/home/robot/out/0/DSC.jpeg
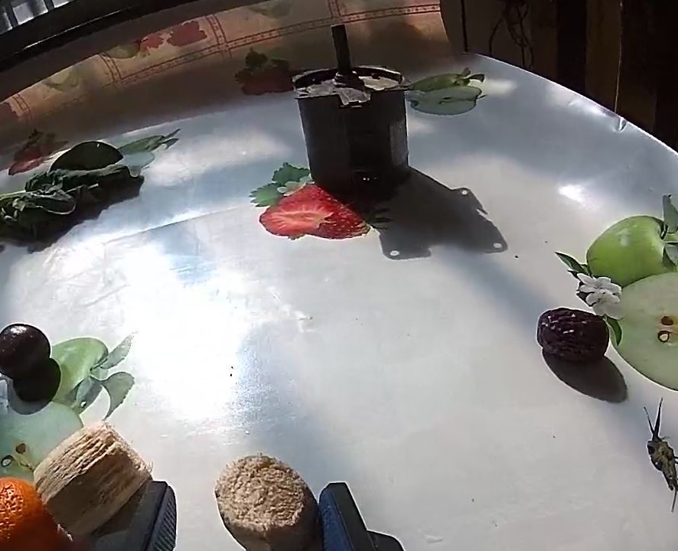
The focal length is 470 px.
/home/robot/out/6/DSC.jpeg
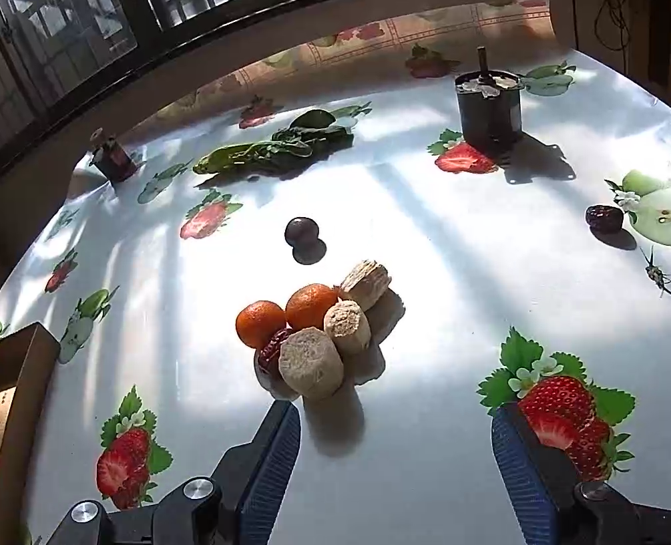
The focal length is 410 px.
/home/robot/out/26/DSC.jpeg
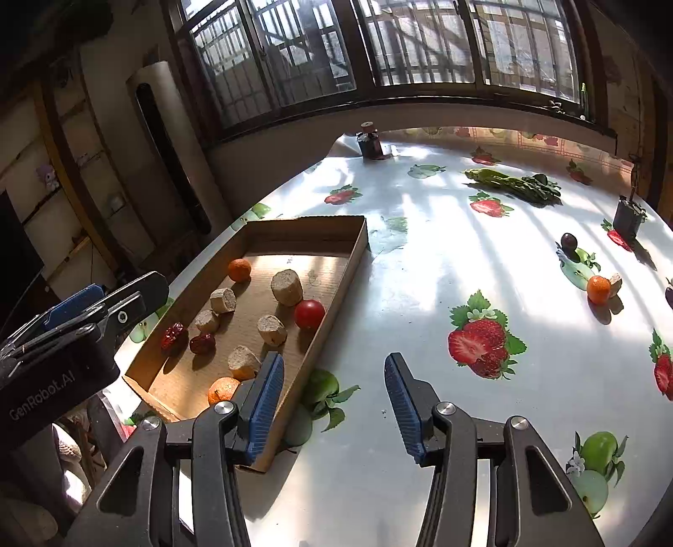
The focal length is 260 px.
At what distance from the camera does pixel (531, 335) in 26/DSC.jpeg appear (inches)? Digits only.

7.0

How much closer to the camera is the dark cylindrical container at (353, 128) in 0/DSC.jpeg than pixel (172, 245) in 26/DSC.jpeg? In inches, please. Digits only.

43.9

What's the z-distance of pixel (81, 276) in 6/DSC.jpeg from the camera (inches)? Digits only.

17.1

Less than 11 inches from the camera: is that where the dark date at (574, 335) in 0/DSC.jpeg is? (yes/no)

yes

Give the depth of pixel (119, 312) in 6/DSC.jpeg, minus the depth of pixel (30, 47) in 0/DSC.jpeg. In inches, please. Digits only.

-20.6

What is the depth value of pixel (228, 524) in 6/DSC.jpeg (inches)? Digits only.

2.7

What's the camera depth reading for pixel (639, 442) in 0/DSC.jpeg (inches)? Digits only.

4.9

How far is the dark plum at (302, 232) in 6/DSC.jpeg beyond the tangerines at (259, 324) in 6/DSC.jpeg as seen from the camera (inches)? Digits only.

2.6

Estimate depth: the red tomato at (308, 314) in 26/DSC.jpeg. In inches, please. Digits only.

9.1

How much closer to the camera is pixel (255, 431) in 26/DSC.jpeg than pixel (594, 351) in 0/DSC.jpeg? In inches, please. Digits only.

2.8

